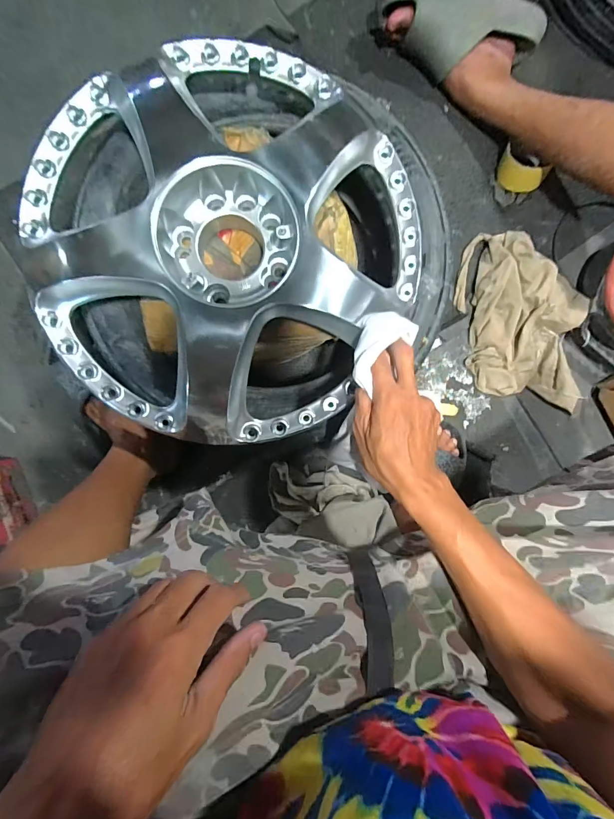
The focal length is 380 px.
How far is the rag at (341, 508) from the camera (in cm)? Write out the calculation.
Endpoints: (268, 486), (397, 522)
Real size: about 22.0 cm
Size in the image = sqrt((397 - 268)^2 + (522 - 486)^2) = 134 px
Depth = focal length * real size / size in the image = 380 * 22.0 / 134 = 62.4 cm
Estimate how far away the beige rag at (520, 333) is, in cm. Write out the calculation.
Endpoints: (518, 231), (518, 394)
Real size: about 28.5 cm
Size in the image = 394 - 231 = 163 px
Depth = focal length * real size / size in the image = 380 * 28.5 / 163 = 66.4 cm
